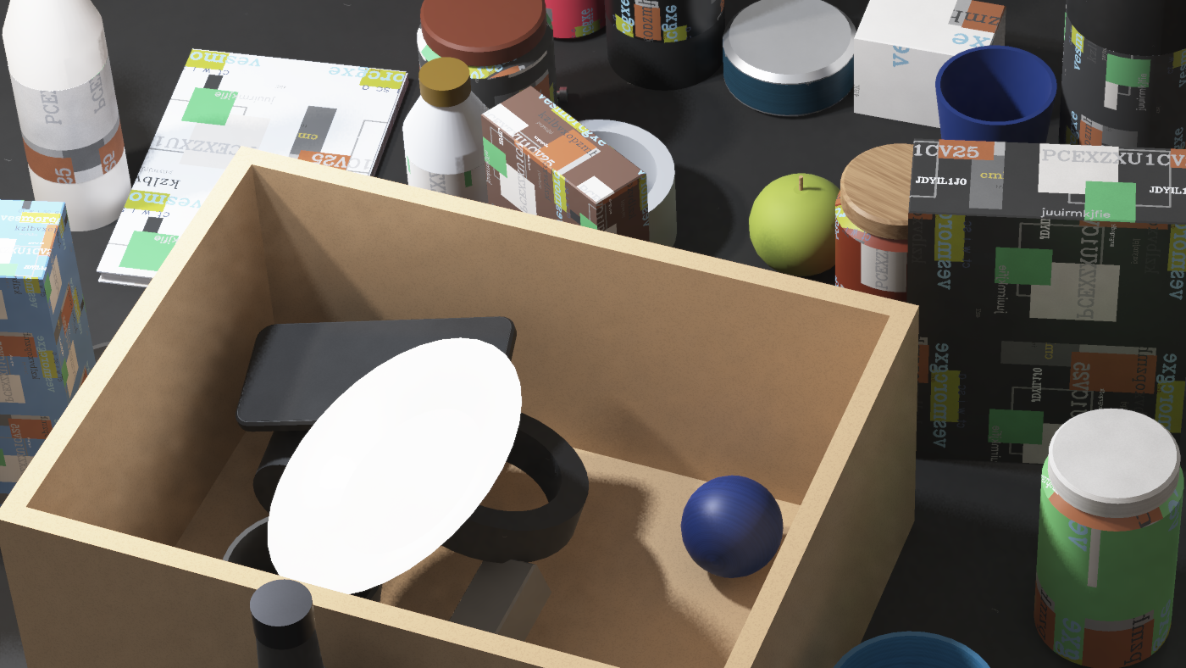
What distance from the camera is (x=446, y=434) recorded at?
206.8cm

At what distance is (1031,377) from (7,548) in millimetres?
578

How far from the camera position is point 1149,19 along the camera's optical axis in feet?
7.204

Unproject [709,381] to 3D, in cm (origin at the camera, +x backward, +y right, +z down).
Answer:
(-214.2, 6.5, 2.6)

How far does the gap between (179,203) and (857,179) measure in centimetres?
44.1

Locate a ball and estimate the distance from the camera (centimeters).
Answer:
(732, 526), 211.0 centimeters

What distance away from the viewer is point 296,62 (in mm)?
2468

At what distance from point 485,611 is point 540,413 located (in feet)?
0.609

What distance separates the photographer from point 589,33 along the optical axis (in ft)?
8.138

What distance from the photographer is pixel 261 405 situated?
7.020 ft

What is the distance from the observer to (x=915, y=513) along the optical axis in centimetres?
218.1

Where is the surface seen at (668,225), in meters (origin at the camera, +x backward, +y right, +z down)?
(-2.326, 0.046, -0.065)

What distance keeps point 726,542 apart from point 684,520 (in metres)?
0.032

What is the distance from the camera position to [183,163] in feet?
7.889

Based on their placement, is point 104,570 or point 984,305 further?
point 984,305

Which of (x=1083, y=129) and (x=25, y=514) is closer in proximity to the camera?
(x=25, y=514)

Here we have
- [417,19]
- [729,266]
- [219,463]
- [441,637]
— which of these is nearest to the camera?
[441,637]

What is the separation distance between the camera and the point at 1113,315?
2114 mm
